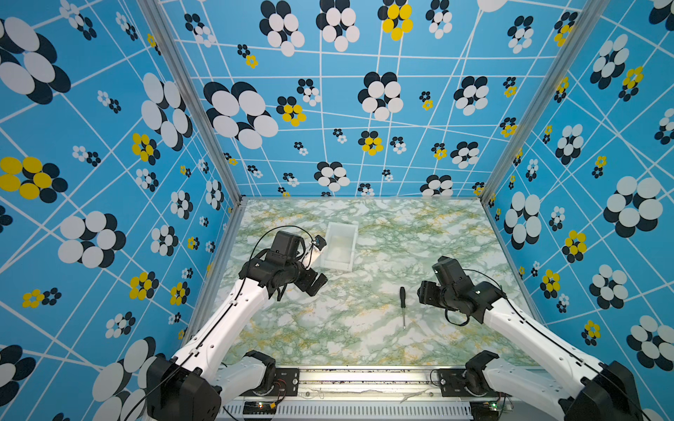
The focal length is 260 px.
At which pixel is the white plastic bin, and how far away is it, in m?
(341, 237), 1.078 m
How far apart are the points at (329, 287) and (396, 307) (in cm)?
24.6
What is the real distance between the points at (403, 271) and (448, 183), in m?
0.501
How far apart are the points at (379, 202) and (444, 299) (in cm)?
62.1
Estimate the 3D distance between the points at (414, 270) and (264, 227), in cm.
64.7
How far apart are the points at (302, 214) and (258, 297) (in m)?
0.688
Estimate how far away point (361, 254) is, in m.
1.033
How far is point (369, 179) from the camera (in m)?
1.195
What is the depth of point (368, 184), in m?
1.212
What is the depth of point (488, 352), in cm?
68.5
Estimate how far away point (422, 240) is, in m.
1.075
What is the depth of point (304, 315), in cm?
88.1
